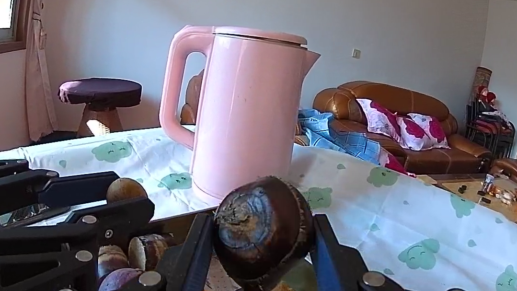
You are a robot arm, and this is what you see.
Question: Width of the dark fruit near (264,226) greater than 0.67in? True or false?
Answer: true

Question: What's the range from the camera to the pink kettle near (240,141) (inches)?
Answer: Approximately 13.9in.

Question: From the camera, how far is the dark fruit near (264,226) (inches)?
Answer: About 4.1in from the camera.

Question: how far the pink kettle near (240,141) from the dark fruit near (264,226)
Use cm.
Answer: I get 25.2cm.

